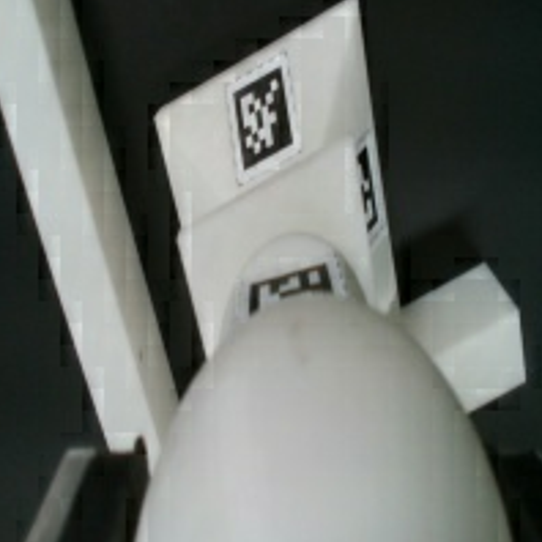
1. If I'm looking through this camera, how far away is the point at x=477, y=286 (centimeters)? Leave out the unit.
19.7
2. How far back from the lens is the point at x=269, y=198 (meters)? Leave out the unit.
0.132
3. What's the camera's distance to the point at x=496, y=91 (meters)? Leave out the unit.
0.188
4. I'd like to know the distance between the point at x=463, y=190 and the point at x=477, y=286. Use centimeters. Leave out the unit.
2.6
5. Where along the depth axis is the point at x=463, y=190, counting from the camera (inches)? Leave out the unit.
7.8
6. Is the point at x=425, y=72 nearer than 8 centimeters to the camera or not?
No.
